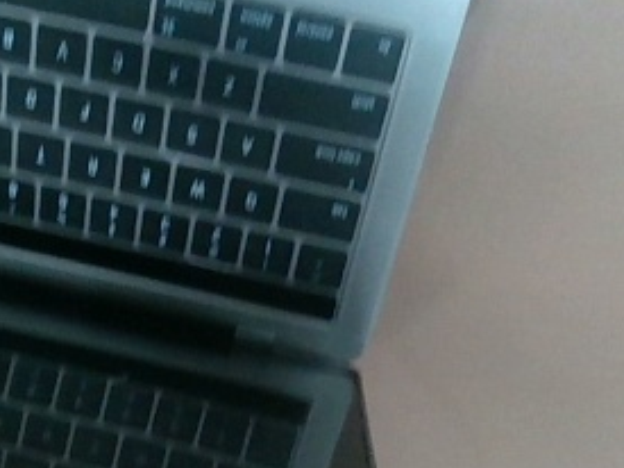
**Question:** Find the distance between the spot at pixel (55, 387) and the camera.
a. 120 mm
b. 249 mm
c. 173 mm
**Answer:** b. 249 mm

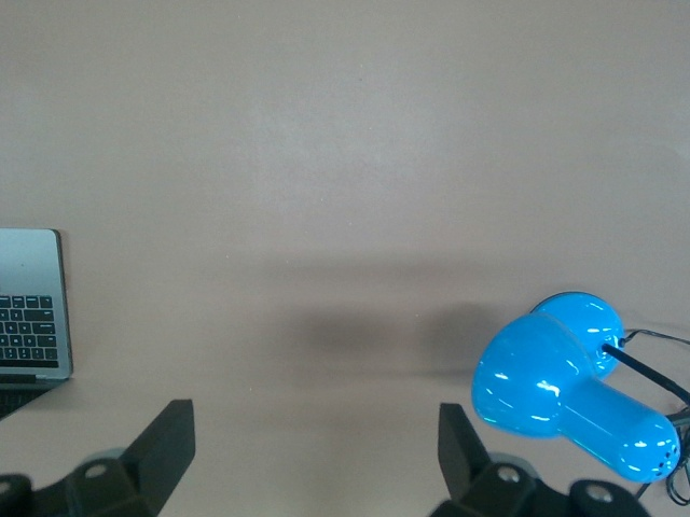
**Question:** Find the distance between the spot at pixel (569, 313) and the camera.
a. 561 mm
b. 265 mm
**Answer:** a. 561 mm

